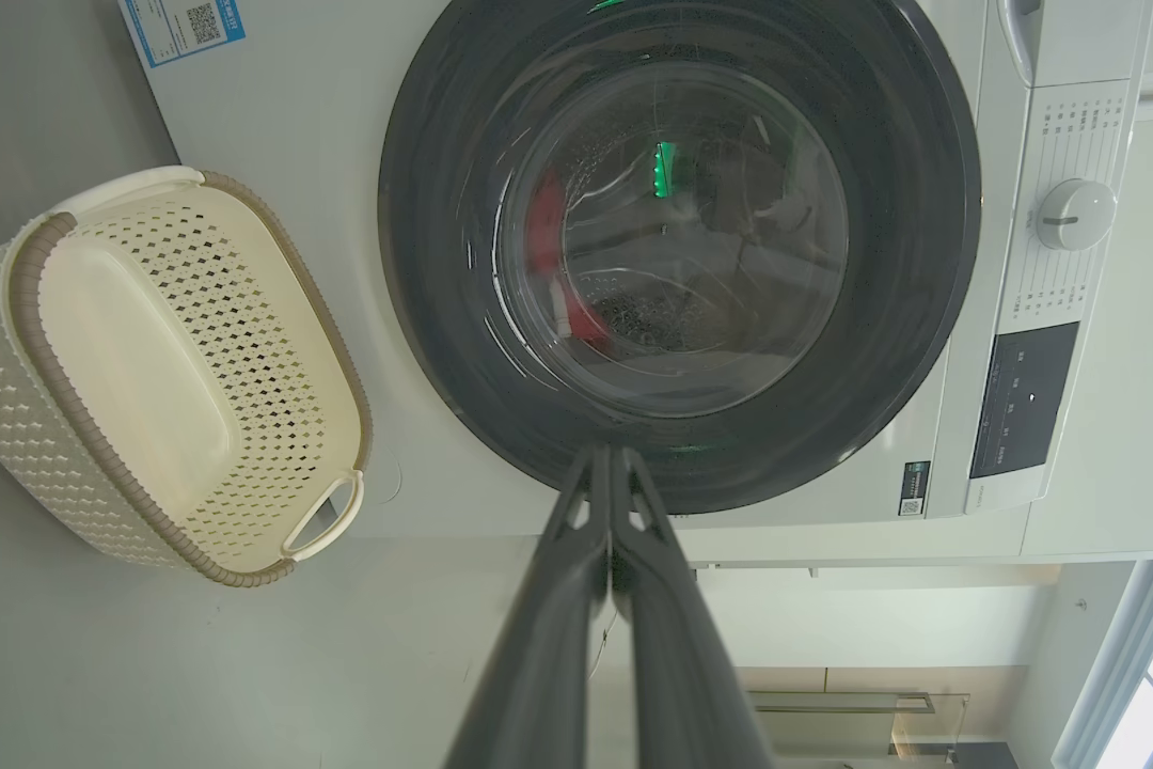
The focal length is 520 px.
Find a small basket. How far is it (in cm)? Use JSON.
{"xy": [144, 372], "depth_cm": 45.1}
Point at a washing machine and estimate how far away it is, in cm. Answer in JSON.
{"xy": [842, 292], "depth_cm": 43.5}
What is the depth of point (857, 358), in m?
0.441
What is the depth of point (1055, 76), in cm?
34.0
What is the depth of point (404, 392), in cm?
51.5
